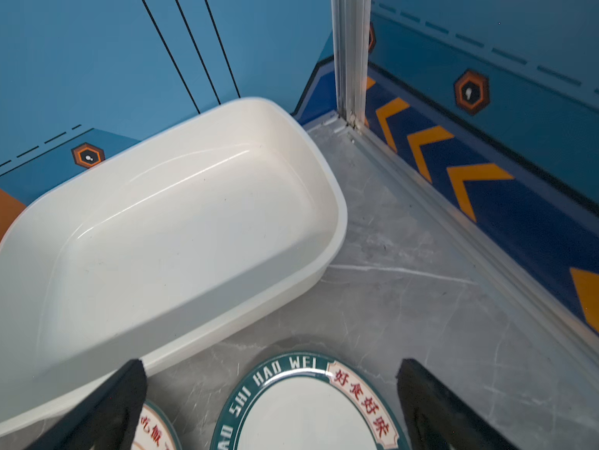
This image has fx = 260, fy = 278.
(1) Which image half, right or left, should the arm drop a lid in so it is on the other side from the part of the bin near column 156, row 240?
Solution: right
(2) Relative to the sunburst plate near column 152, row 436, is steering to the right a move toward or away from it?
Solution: away from
